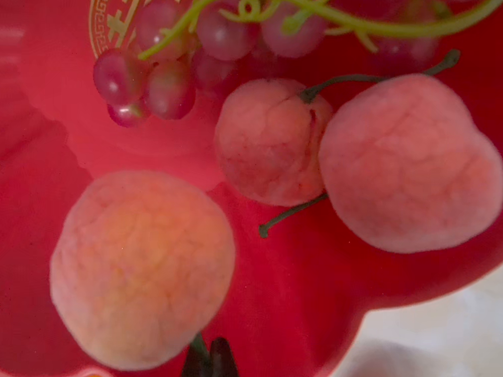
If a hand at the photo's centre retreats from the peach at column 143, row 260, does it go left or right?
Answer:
Right
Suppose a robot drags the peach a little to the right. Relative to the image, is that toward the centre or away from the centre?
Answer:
Toward the centre
